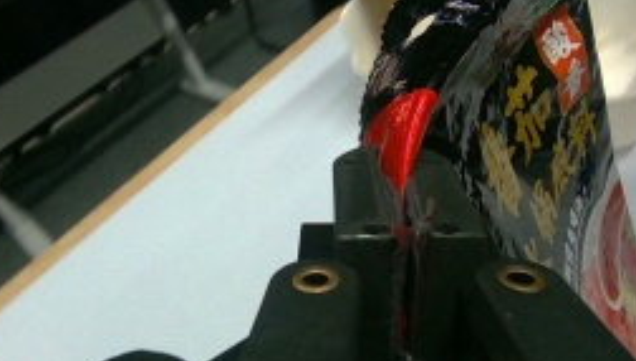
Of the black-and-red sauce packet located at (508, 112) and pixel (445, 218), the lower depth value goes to pixel (445, 218).
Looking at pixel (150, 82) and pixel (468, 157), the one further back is pixel (150, 82).
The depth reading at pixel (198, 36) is 249.2 cm.
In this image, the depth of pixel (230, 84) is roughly 205.3 cm.
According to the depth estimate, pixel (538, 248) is 14.1 cm from the camera.
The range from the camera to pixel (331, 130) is 48.8 cm.
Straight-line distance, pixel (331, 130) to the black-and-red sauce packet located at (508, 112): 35.8 cm.
